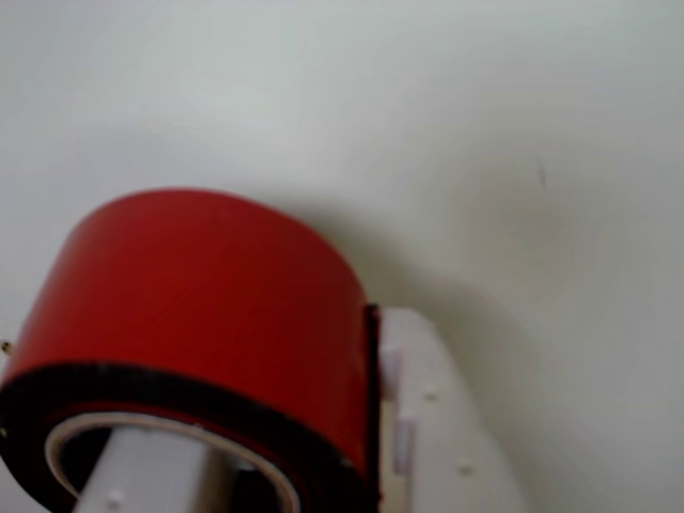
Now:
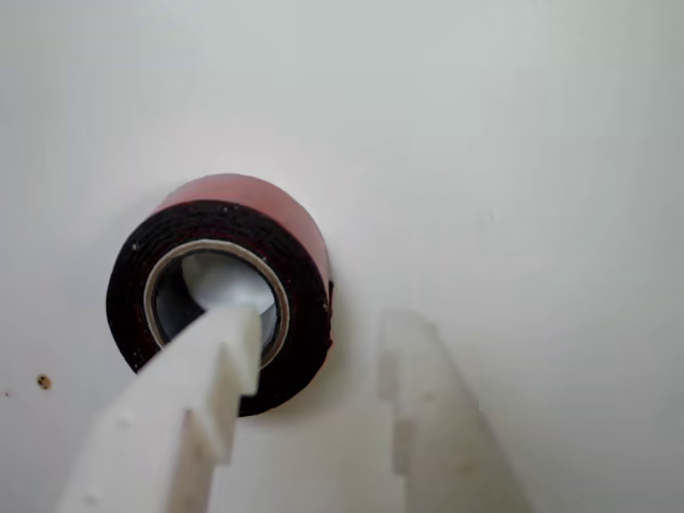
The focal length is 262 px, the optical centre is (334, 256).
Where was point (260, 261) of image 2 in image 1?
moved
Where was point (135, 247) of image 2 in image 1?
moved
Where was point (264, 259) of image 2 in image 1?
moved
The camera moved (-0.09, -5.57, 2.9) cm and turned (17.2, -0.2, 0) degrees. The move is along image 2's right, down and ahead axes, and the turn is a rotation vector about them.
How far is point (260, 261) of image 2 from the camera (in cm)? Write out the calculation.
In image 1: it moved, so can't triangulate
Estimated depth ≈ 9.6 cm
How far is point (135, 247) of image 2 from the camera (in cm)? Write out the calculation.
In image 1: it moved, so can't triangulate
Estimated depth ≈ 9.6 cm
